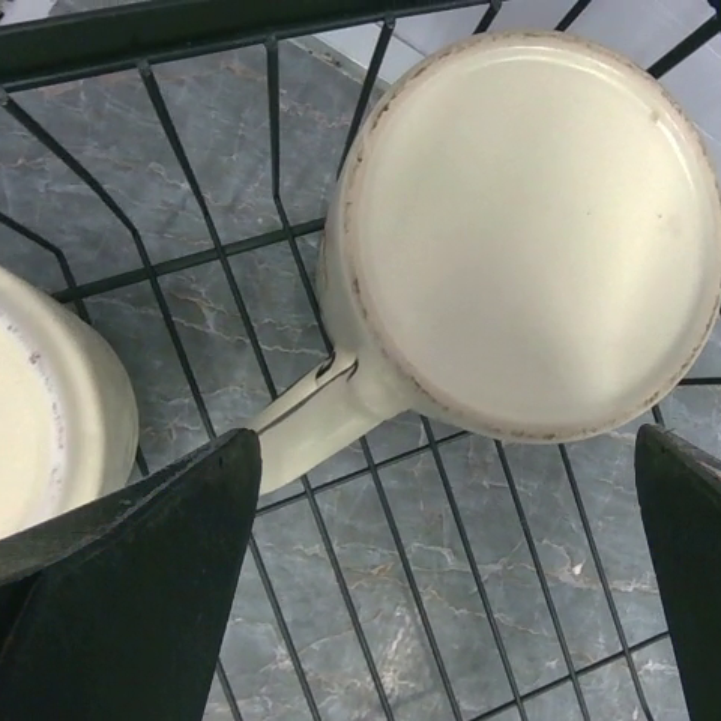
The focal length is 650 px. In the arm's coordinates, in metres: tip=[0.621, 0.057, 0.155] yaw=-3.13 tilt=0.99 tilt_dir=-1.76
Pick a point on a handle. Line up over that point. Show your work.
Handle: pixel (334, 404)
Where the gripper would land: (359, 429)
Offset right in the picture ≈ -0.023 m
Offset up in the picture ≈ 0.009 m
Picture right, in the arm's axes = (cos(yaw), sin(yaw)) = (cos(-3.13), sin(-3.13)) = (-1.000, -0.012)
Picture up, in the arm's axes = (-sin(yaw), cos(yaw)) = (0.012, -1.000)
Move = offset right * picture right + offset up * picture up = -0.023 * (-1.000, -0.012) + 0.009 * (0.012, -1.000) = (0.023, -0.009) m
Goal = tip + move = (0.621, 0.057) + (0.023, -0.009) = (0.644, 0.048) m
Distance to move = sqrt(0.023^2 + (-0.009)^2) = 0.025 m
Lined up to begin with (within 0.02 m)? 0.025 >= 0.02, so no
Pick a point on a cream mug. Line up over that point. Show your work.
Cream mug: pixel (524, 247)
Where the gripper would land: (359, 429)
Offset right in the picture ≈ 0.020 m
Offset up in the picture ≈ 0.046 m
Picture right, in the arm's axes = (cos(yaw), sin(yaw)) = (cos(-3.13), sin(-3.13)) = (-1.000, -0.012)
Picture up, in the arm's axes = (-sin(yaw), cos(yaw)) = (0.012, -1.000)
Move = offset right * picture right + offset up * picture up = 0.020 * (-1.000, -0.012) + 0.046 * (0.012, -1.000) = (-0.019, -0.046) m
Goal = tip + move = (0.621, 0.057) + (-0.019, -0.046) = (0.602, 0.011) m
Distance to move = sqrt((-0.019)^2 + (-0.046)^2) = 0.050 m
Lined up to begin with (within 0.02 m)? 0.050 >= 0.02, so no
